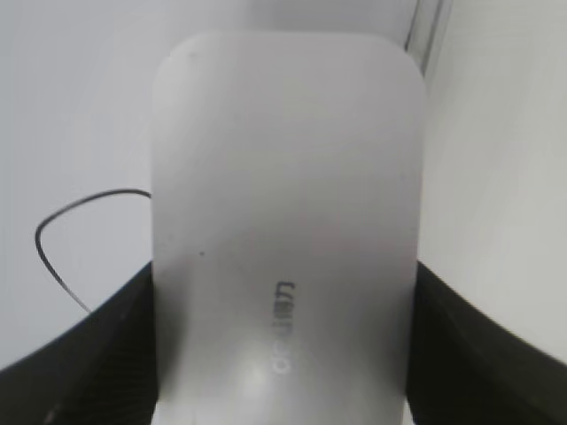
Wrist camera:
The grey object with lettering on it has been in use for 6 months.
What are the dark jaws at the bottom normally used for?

They are normally used for gripping and holding objects.

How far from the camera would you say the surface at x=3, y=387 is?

About 6.4 cm.

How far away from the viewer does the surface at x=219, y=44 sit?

About 9.0 cm.

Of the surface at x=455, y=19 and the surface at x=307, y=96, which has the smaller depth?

The surface at x=307, y=96.

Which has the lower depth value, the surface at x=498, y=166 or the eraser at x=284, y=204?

The eraser at x=284, y=204.

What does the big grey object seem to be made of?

It seems to be made of smooth plastic.

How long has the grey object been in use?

It has been in use for 6 months.

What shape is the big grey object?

It is a rectangle with rounded corners.

